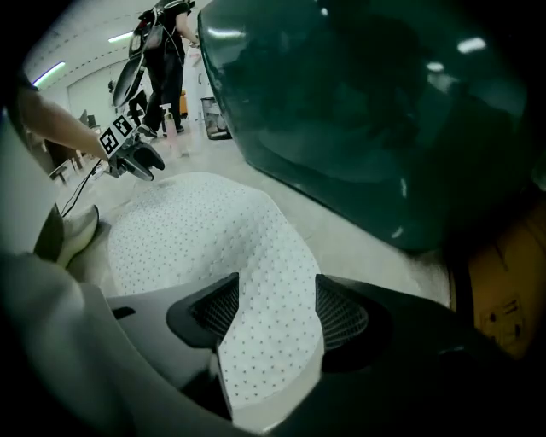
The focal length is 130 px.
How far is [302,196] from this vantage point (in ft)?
1.167

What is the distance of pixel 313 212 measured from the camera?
12.38 inches

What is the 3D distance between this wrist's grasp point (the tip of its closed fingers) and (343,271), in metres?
0.173

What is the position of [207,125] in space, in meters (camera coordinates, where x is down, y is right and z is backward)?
(-0.597, -0.456, -0.727)

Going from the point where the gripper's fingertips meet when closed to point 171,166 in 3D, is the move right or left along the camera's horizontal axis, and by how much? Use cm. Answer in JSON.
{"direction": "left", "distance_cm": 44.7}

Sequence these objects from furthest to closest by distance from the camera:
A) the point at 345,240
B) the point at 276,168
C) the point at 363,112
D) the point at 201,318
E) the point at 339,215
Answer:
the point at 276,168 > the point at 339,215 > the point at 345,240 > the point at 363,112 > the point at 201,318

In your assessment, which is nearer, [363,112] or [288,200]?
[363,112]

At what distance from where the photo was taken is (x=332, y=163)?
10.15 inches

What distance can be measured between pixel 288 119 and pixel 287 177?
0.519ft

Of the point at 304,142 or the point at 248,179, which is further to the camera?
the point at 248,179

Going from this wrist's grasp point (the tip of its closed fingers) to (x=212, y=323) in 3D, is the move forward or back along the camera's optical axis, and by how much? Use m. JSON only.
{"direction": "back", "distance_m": 0.047}

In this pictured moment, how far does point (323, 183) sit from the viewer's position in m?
0.304

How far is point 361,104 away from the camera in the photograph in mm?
150

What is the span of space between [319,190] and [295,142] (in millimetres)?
136

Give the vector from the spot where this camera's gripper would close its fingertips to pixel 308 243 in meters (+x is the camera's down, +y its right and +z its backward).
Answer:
(0.007, 0.074, -0.141)

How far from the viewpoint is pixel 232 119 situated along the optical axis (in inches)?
14.85

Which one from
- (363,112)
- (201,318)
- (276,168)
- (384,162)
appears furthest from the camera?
(276,168)

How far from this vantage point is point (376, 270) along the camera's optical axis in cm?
20.6

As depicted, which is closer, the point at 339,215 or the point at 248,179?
the point at 339,215

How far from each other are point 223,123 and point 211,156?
15.49 inches

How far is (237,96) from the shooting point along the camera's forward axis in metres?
0.300

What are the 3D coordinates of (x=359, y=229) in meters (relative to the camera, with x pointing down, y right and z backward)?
(0.039, 0.209, -0.283)

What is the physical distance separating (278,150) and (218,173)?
0.743 feet

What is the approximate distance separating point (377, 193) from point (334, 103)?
0.193 m

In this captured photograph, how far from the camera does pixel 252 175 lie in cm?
42.1

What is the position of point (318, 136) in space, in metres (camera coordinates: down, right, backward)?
(-0.161, 0.092, -0.239)

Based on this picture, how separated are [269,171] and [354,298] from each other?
16.36 inches
